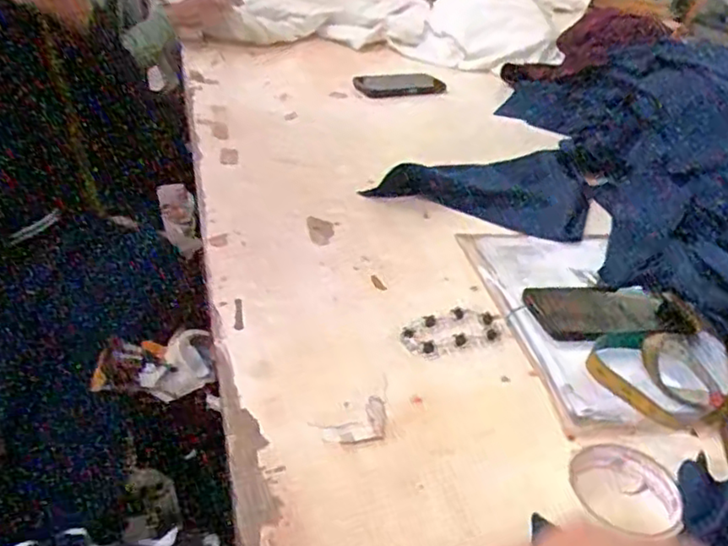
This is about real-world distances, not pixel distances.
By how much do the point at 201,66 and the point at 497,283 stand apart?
0.798 m

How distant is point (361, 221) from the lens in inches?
32.61

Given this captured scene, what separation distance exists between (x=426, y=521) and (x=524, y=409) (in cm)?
14.6

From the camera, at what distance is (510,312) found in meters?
0.662

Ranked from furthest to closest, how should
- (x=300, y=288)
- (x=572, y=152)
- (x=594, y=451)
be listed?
(x=572, y=152) > (x=300, y=288) > (x=594, y=451)

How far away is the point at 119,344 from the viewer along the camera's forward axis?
0.701 m

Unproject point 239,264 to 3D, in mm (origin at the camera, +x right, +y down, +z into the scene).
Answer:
(-136, -10, 724)

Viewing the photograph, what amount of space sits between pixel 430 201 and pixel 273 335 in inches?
13.73

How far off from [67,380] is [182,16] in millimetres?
1084

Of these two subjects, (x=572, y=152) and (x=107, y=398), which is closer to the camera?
(x=107, y=398)

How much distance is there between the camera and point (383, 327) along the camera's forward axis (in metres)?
0.639

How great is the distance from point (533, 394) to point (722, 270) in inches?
11.31

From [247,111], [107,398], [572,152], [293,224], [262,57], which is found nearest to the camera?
[107,398]

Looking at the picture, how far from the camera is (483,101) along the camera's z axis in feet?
3.905

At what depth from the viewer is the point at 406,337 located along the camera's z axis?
626 mm

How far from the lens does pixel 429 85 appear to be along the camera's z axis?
3.977 ft

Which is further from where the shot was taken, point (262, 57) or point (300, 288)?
point (262, 57)

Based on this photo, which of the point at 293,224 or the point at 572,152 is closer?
the point at 293,224

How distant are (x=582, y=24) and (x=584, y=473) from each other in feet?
3.522

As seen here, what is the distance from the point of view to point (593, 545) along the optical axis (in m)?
0.295

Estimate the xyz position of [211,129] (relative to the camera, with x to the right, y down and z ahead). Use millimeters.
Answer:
(-245, -230, 1061)

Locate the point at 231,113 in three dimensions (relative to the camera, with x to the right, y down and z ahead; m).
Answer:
(-0.221, -0.266, 1.104)

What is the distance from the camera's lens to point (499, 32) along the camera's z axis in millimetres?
1500
